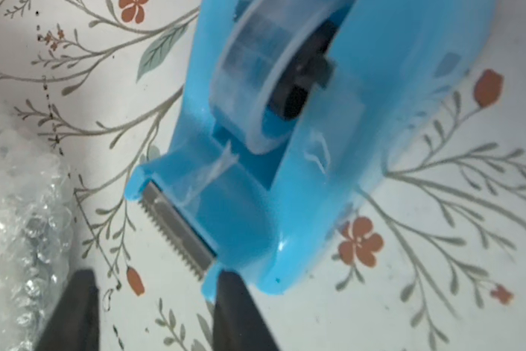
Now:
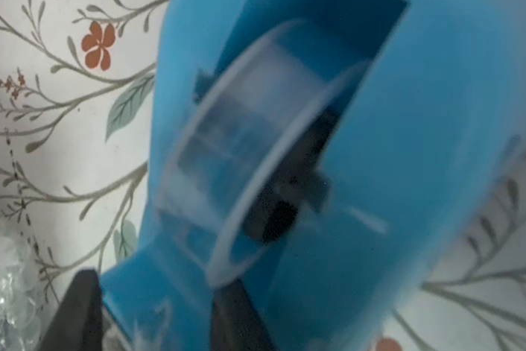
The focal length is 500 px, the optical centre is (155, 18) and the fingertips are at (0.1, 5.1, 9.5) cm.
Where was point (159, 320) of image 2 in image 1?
[198, 184]
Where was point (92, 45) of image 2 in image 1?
[128, 2]
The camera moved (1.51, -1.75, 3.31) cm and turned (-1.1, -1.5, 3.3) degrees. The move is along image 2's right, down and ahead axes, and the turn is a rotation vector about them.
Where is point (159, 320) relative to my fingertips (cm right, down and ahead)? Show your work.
Same point in image 1: (198, 184)
Lens distortion: small
With the camera's turn undone = (198, 184) rotated by (1.1, 1.5, -3.3) degrees = (220, 171)
Parallax in y = 171 - 320 = -149 px
Pixels from centre = 171 - 18 = 153 px
Depth = (focal length * move down - pixels from centre * move ahead) / parallax = (500 * (-1.75) - 153 * 3.31) / (-149) = (-875 - 506.43) / (-149) = -1381.43 / (-149) = 9.3 cm
Right of the camera: about 0.1 cm
Down from the camera: about 5.2 cm
From the fingertips = (right, down, depth) - fingertips = (0.1, 5.2, 9.3) - (0.1, 5.1, 9.5) = (0.0, 0.1, -0.2) cm
If I closed now, would that point be between the fingertips? yes
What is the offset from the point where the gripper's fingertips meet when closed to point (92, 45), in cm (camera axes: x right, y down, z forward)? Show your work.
Same point in image 1: (128, 2)
Lens distortion: small
With the camera's turn undone = (128, 2) rotated by (1.1, 1.5, -3.3) degrees = (140, -6)
Parallax in y = -6 - 45 = -51 px
Pixels from centre = -6 - 18 = -24 px
Depth = (focal length * move down - pixels from centre * move ahead) / parallax = (500 * (-1.75) - (-24) * 3.31) / (-51) = (-875 - (-79.44)) / (-51) = -795.56 / (-51) = 15.6 cm
Right of the camera = (x - centre x) * depth / focal length = (92 - 155) * 15.6 / 500 = -2.0 cm
Down from the camera = (y - centre y) * depth / focal length = (45 - 18) * 15.6 / 500 = 0.8 cm
From the fingertips = (right, down, depth) - fingertips = (-2.0, 0.8, 15.6) - (0.1, 5.1, 9.5) = (-2.1, -4.3, 6.1) cm
If I closed now, would that point be between the fingertips? no
